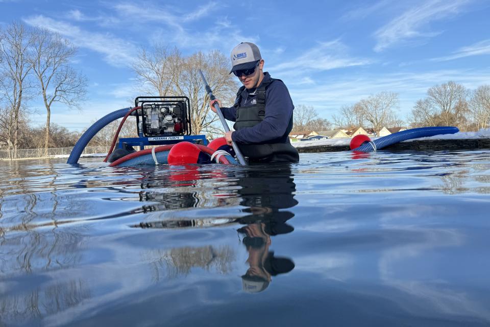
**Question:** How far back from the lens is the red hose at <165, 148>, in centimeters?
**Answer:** Maybe 387.0cm.

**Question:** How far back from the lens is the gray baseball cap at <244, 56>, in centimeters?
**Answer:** Maybe 333.5cm.

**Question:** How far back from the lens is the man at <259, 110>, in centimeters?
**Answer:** Maybe 341.3cm.

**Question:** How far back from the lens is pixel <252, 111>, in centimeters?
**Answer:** Maybe 342.5cm.

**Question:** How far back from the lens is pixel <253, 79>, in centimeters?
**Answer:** Maybe 340.5cm.

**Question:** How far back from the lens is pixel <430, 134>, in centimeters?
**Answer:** Maybe 542.8cm.

